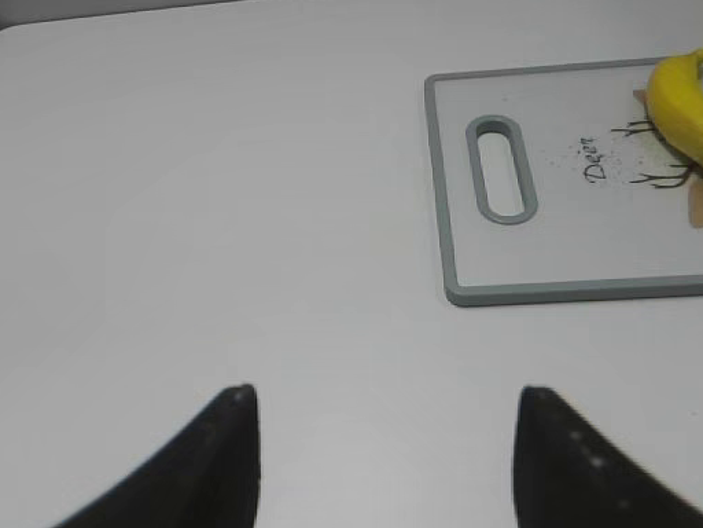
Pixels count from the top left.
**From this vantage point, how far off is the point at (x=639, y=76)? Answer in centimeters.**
Its depth is about 52.4 cm.

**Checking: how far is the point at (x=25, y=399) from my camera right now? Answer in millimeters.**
Its depth is about 405 mm.

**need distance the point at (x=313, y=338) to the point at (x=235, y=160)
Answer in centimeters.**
Around 17.9 cm, point to point.

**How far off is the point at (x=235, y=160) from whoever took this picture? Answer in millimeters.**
Around 520 mm.

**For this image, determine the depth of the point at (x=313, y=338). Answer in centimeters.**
It's about 41.0 cm away.

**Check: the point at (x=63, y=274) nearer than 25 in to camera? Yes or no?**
Yes.

